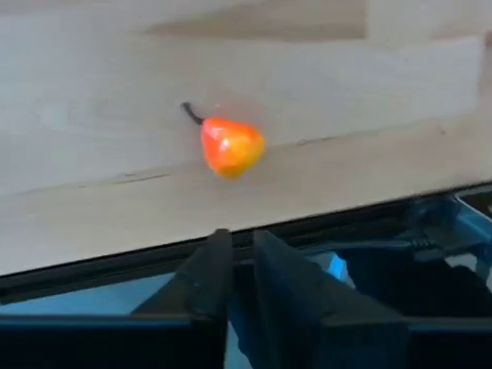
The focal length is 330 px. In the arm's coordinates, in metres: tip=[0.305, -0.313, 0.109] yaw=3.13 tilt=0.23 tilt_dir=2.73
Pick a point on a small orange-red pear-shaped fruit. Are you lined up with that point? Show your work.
Small orange-red pear-shaped fruit: pixel (231, 137)
Where the gripper would land: (188, 145)
Gap right in the image ≈ 0.021 m
Gap up in the image ≈ 0.009 m
Image right, in the arm's axes = (cos(yaw), sin(yaw)) = (cos(3.13), sin(3.13)) = (-1.000, 0.012)
Image up, in the arm's axes = (-sin(yaw), cos(yaw)) = (-0.012, -1.000)
Move = gap right · image right + gap up · image up = 0.021 · (-1.000, 0.012) + 0.009 · (-0.012, -1.000) = (-0.021, -0.009) m
New position = tip + move = (0.305, -0.313) + (-0.021, -0.009) = (0.284, -0.322) m
Length of the move = √((-0.021)² + (-0.009)²) = 0.023 m
Lined up (within 0.02 m)? 0.023 ≥ 0.02, so no
